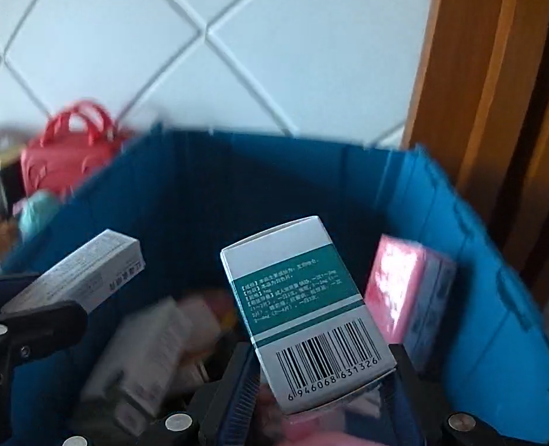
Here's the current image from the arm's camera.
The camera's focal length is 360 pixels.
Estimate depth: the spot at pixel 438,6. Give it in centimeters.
Around 49.9cm.
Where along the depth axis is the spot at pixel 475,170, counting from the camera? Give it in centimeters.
59.4cm or so.
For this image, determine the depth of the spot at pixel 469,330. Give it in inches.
10.6in from the camera.
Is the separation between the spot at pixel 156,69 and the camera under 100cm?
yes
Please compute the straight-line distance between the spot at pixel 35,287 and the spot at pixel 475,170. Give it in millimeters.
I'd say 673mm.
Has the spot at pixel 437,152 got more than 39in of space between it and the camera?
no
